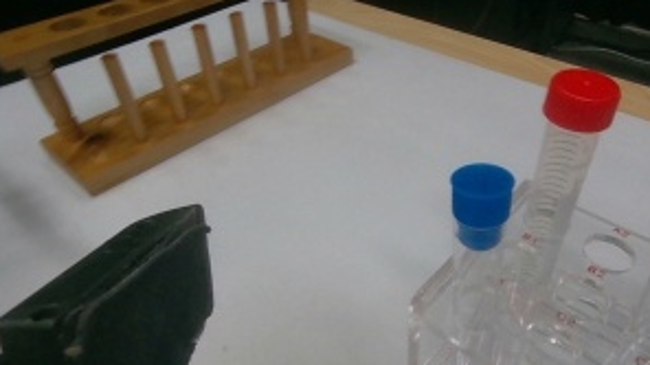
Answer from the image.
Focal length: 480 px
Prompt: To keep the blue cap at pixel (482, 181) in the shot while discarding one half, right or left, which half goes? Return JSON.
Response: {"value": "left"}

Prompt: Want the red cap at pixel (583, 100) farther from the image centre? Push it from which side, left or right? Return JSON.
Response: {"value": "left"}

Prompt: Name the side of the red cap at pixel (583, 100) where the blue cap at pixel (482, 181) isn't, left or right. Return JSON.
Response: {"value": "right"}

